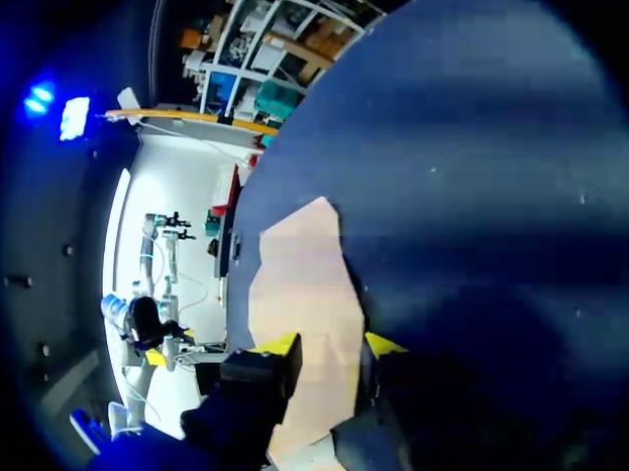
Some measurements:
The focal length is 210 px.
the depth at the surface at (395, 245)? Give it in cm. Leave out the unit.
10.1
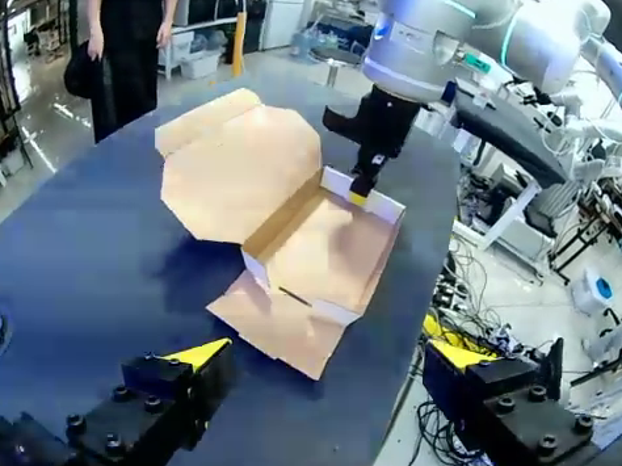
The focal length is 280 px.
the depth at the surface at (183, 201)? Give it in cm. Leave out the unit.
27.2
